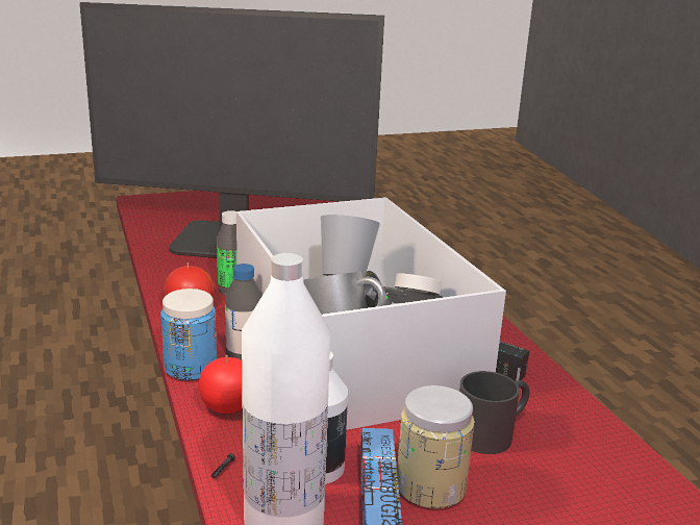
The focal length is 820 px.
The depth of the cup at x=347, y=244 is 46.7 inches.
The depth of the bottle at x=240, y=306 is 45.8 inches.
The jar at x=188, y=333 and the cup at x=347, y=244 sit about 10.3 inches from each other.
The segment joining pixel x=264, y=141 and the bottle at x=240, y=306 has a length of 18.3 inches.
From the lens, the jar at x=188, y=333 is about 43.7 inches away.
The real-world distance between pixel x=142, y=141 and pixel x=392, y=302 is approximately 27.8 inches.
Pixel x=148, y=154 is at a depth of 61.6 inches.
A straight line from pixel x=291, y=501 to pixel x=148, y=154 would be 36.1 inches long.
